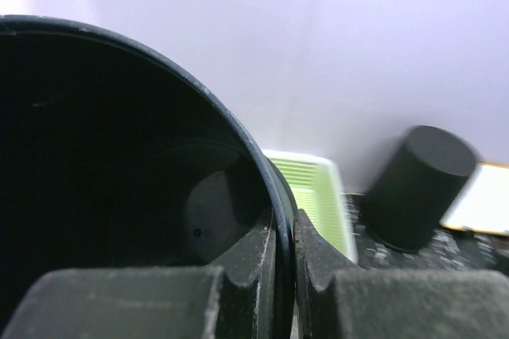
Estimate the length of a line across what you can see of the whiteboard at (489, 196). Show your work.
Actual size ≈ 18.8 cm
Endpoints: (485, 232), (494, 165)
Size in pixels = √((494 - 485)² + (232 - 165)²) = 68 px
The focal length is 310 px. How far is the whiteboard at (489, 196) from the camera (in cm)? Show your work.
Distance = focal length · actual size / size in pixels = 310 · 18.8 / 68 = 85.7 cm
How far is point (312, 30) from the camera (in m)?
0.583
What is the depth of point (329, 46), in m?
0.606
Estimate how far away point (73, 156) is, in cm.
17.6
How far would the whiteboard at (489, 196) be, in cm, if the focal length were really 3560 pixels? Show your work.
Distance = focal length · actual size / size in pixels = 3560 · 18.8 / 68 = 984.2 cm
